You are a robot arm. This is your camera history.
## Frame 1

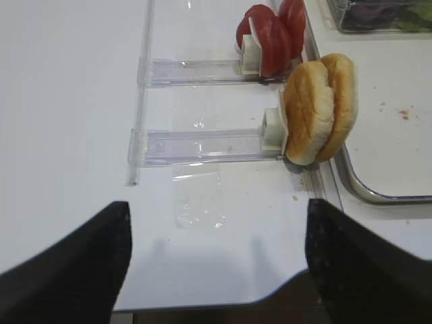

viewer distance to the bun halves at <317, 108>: 0.25 m.
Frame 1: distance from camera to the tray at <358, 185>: 0.29 m.
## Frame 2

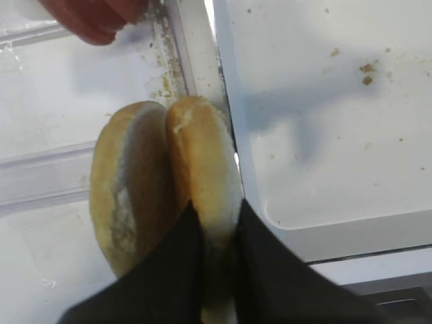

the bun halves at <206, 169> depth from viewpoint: 0.10 m.
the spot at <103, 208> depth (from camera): 0.11 m.
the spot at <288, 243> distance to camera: 0.22 m.
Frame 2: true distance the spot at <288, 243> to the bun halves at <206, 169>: 0.14 m.
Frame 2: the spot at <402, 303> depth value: 0.23 m.
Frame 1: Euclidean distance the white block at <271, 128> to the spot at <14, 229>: 0.23 m.
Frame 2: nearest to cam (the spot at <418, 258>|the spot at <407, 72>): The spot at <407, 72>.
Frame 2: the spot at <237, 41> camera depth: 0.19 m.
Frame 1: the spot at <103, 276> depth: 0.09 m.
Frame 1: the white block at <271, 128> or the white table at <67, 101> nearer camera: The white block.
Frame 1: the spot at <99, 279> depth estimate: 0.09 m.
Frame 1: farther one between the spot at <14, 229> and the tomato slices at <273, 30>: The tomato slices at <273, 30>.
